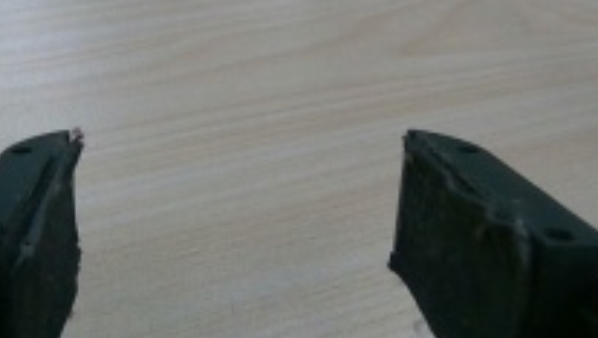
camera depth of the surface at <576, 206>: 7 inches
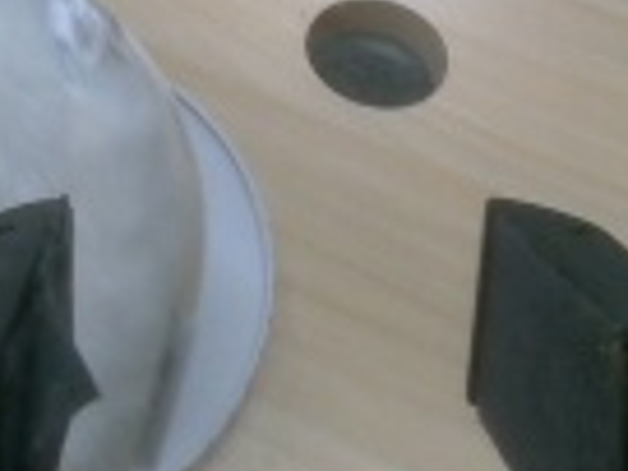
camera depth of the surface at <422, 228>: 12 inches
